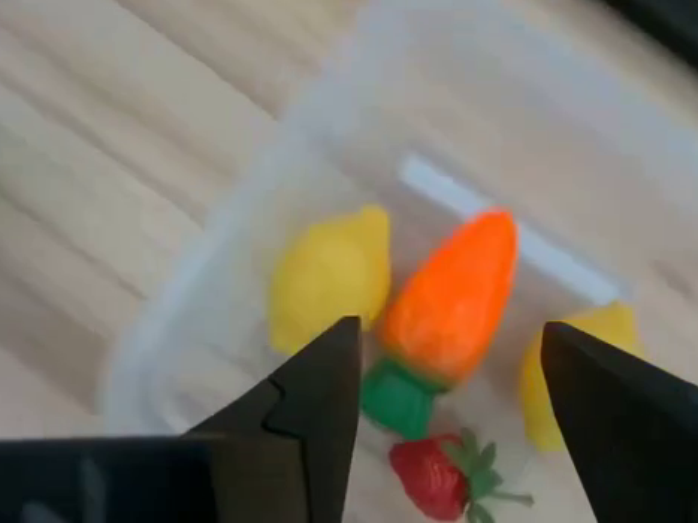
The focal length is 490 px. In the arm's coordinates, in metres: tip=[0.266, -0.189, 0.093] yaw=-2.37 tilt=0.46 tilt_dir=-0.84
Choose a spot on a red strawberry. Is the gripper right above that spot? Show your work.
Red strawberry: pixel (450, 478)
Where the gripper would land: (429, 329)
Error right in the image ≈ 0.010 m
Error up in the image ≈ -0.057 m
Image right, in the arm's axes = (cos(yaw), sin(yaw)) = (cos(-2.37), sin(-2.37)) = (-0.717, -0.697)
Image up, in the arm's axes = (-sin(yaw), cos(yaw)) = (0.697, -0.717)
Move = error right · image right + error up · image up = 0.010 · (-0.717, -0.697) + (-0.057) · (0.697, -0.717) = (-0.047, 0.034) m
New position = tip + move = (0.266, -0.189) + (-0.047, 0.034) = (0.219, -0.155) m
Distance to move = √((-0.047)² + 0.034²) = 0.058 m
Lined up (within 0.02 m)? 0.058 ≥ 0.02, so no
